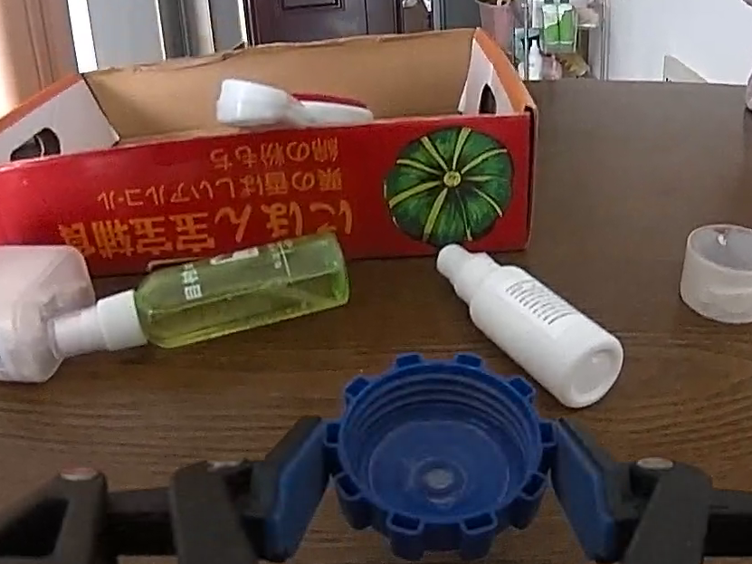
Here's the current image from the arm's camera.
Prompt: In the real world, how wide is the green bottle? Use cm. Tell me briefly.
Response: roughly 3.1 cm

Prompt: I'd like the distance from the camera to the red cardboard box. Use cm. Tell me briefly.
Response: Its depth is about 29.3 cm.

